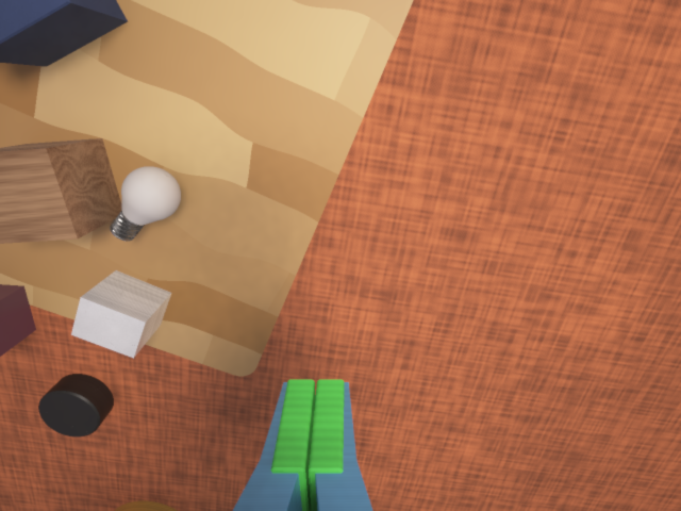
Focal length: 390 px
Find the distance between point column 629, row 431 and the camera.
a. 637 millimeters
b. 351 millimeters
b. 351 millimeters
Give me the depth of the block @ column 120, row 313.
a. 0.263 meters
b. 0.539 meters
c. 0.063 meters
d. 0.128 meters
a. 0.263 meters
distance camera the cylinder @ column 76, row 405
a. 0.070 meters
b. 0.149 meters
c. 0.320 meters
c. 0.320 meters
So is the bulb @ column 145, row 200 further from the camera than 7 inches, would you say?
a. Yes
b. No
a. Yes
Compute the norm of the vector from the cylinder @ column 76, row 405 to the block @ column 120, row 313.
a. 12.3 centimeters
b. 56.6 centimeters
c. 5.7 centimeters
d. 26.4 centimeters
a. 12.3 centimeters
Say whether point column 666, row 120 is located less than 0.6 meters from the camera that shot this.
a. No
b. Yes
b. Yes
